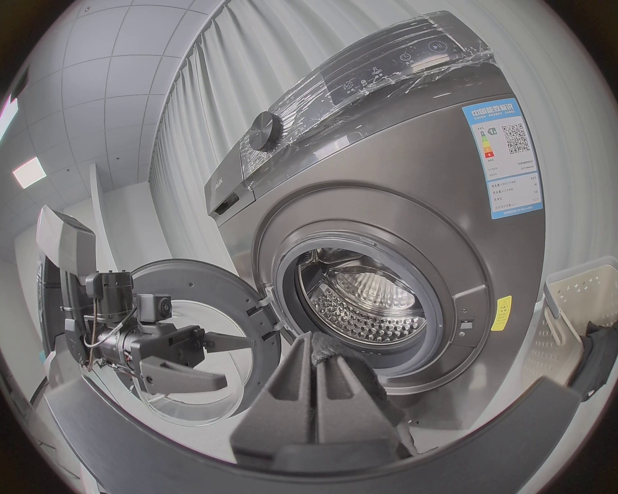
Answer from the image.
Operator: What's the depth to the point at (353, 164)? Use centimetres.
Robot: Roughly 17.4 centimetres from the viewpoint.
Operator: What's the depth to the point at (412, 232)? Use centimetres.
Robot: Roughly 17.3 centimetres from the viewpoint.
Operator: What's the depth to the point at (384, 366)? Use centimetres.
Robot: Roughly 27.5 centimetres from the viewpoint.
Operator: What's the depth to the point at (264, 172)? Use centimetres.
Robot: Roughly 24.7 centimetres from the viewpoint.
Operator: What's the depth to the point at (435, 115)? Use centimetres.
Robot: Roughly 10.7 centimetres from the viewpoint.
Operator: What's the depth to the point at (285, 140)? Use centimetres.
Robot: Roughly 19.9 centimetres from the viewpoint.
